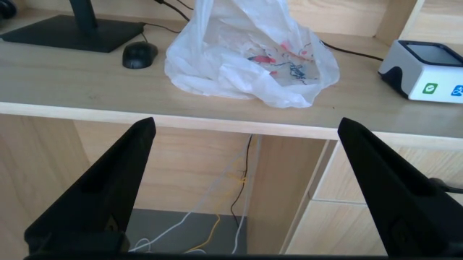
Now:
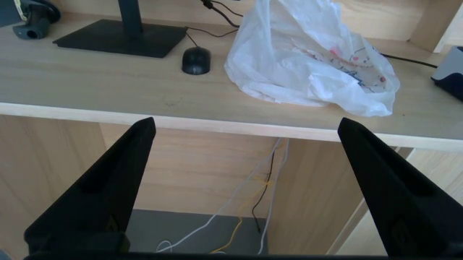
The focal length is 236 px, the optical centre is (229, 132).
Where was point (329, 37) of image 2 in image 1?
[280, 32]
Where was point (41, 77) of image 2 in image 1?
out of view
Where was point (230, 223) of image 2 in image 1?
[209, 221]
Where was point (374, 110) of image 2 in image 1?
[290, 102]
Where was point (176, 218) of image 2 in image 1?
[155, 216]
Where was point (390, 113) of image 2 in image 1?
[310, 104]
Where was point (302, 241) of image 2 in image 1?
[266, 238]
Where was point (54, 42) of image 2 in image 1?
[0, 36]
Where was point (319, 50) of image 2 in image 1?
[273, 45]
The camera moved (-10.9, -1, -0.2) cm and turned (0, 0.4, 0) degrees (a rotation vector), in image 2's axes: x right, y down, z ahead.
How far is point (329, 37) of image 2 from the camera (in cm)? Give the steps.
Same point in image 1: (280, 32)
Lens distortion: small
Without the rotation = (280, 32) rotated by (0, -0.4, 0) degrees = (278, 32)
Disparity in x = 278 - 329 = -51 px
Pixels from centre = 278 - 229 = 49 px
Depth = (focal length * move right - pixels from centre * move ahead) / disparity = (236 * (-10.9) - 49 * (-0.2)) / (-51) = (-2572.4 - (-9.8)) / (-51) = -2562.6 / (-51) = 50.2 cm
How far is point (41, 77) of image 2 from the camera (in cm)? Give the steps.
Same point in image 1: out of view, so can't triangulate
Depth by eye ~ 36.0 cm
